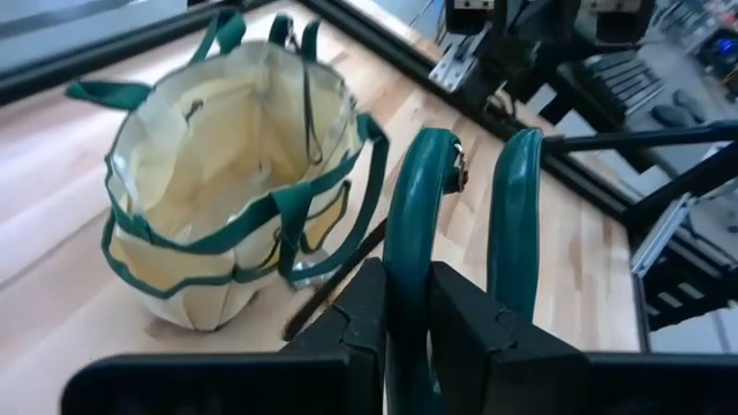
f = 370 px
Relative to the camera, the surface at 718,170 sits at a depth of twenty-two inches.
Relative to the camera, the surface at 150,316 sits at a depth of twelve inches.
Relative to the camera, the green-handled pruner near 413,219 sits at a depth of four inches.
